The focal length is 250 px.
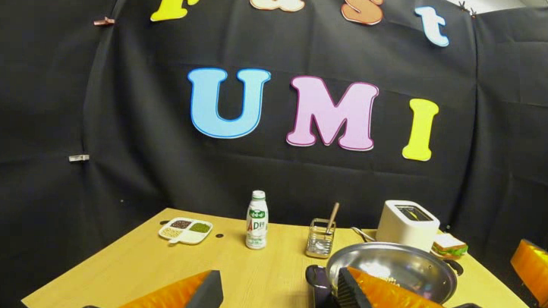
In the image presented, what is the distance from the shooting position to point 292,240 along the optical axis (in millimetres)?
788

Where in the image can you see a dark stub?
[318,275]

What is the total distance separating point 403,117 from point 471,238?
69.5 centimetres

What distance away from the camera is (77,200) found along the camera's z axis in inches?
32.81

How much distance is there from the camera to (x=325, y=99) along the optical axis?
0.937 metres

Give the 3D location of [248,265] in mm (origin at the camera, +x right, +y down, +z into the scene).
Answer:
(-72, 351, 610)

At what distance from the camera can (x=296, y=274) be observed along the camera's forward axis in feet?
1.889

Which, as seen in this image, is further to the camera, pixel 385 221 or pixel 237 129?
pixel 237 129

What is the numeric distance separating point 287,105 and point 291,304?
785 mm

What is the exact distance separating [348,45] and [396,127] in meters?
0.443

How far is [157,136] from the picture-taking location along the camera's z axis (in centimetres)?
92.9

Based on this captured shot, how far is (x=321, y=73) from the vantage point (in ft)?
3.036

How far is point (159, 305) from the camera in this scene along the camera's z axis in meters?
0.088

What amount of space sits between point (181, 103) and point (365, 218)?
37.51 inches

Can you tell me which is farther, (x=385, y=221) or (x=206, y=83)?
(x=206, y=83)

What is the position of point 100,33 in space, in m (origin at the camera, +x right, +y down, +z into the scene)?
(-0.867, -0.697, 0.833)

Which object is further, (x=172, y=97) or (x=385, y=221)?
(x=172, y=97)

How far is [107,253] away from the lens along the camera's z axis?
0.525 m
